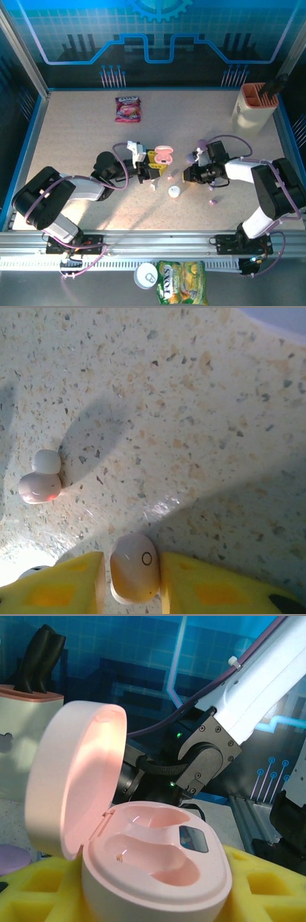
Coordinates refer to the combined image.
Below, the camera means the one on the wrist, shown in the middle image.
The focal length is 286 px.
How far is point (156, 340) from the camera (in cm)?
8.3
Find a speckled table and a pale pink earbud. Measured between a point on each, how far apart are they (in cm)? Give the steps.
Speckled table: pixel (199, 414), depth ≈ 7.8 cm
Pale pink earbud: pixel (134, 569), depth ≈ 8.8 cm
Offset in the image plane ≈ 4.9 cm
Depth offset = 8.8 − 7.8 = 1.0 cm
Straight-line distance = √(offset in the image plane² + depth offset²) = √(4.9² + 1.0²) = 5.0 cm
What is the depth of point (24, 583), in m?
0.069
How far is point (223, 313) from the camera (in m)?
0.069
